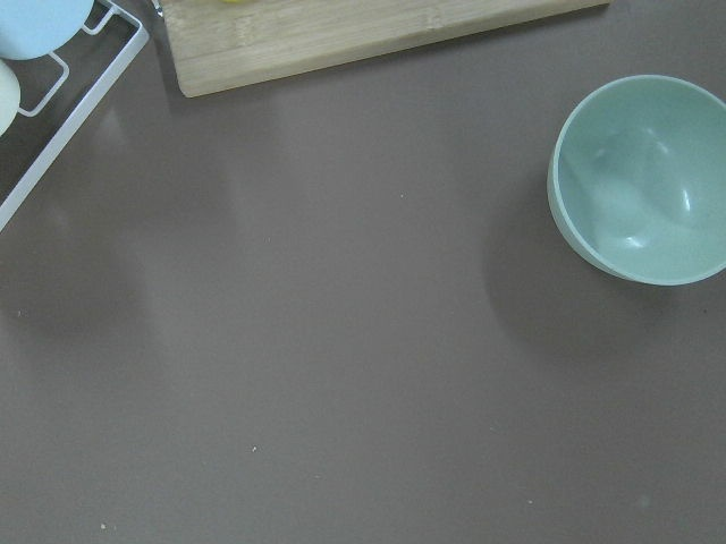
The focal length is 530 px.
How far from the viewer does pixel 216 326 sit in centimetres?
35.9

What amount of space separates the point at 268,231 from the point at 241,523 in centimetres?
19.4

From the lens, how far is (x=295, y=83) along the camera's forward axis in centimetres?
38.2

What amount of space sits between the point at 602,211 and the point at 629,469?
7.06 inches

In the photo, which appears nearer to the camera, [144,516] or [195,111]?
[144,516]

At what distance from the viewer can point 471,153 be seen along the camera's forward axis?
381mm

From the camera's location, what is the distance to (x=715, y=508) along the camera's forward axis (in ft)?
1.169

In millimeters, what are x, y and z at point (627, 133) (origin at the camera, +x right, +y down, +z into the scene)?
(186, -100, 371)

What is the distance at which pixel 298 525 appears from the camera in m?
0.345

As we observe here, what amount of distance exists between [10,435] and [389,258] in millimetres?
277

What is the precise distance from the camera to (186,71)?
0.363 metres

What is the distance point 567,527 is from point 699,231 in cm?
22.0

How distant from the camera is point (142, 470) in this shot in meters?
0.346

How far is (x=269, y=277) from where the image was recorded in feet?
1.195

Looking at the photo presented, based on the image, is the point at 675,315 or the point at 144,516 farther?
the point at 675,315

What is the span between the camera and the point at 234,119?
377 mm

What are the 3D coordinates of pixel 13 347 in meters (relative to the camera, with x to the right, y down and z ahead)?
(-0.235, 0.048, 0.352)

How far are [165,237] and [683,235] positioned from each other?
0.360 metres

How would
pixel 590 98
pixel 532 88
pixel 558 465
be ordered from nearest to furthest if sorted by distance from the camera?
pixel 590 98 → pixel 558 465 → pixel 532 88

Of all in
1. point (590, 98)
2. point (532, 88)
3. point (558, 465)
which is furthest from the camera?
point (532, 88)

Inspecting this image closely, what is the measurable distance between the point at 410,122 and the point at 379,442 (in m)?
0.225

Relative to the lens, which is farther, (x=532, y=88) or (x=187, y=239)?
(x=532, y=88)

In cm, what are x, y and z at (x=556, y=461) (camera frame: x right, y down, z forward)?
(13.0, 12.6, 35.6)
